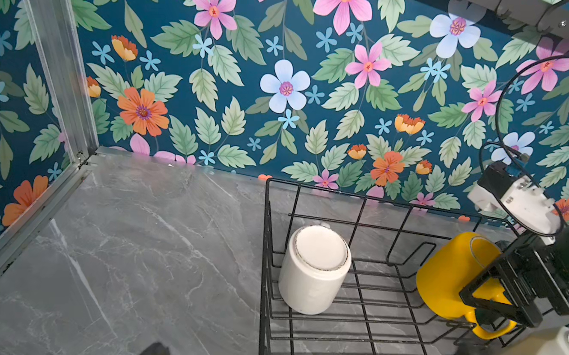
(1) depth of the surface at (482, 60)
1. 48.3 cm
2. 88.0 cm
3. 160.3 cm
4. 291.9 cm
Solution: 1
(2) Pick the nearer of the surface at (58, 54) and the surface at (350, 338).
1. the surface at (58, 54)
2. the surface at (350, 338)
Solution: 2
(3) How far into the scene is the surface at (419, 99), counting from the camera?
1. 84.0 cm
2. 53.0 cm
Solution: 2
